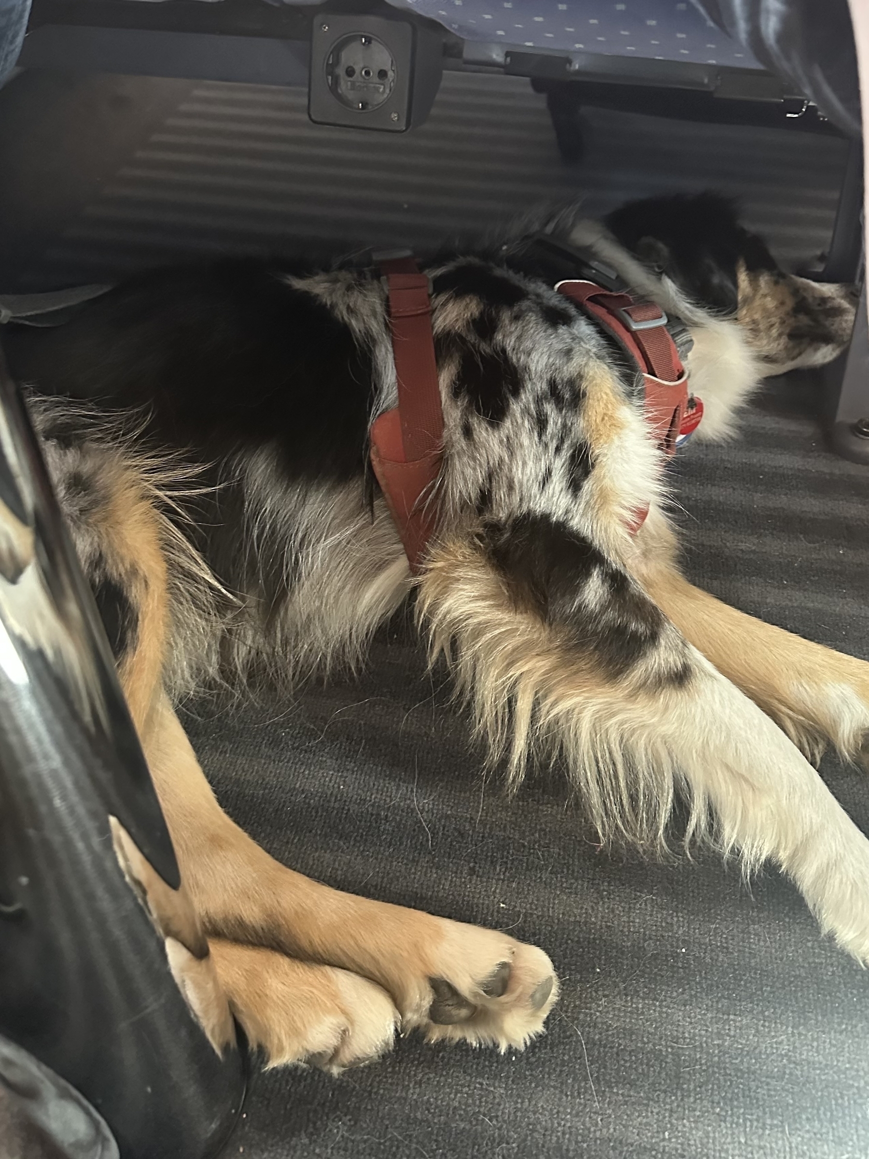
What's the z-distance of the red harness from the camera?
A. 4060mm B. 1939mm C. 926mm D. 8501mm
-> C
From this vantage point, how far off is the spot at (547, 254)?
A. 556mm B. 298mm C. 1037mm
-> C
quick check: the spot at (67, 190) or the spot at (203, 394) closer to cam?
A. the spot at (67, 190) B. the spot at (203, 394)
-> B
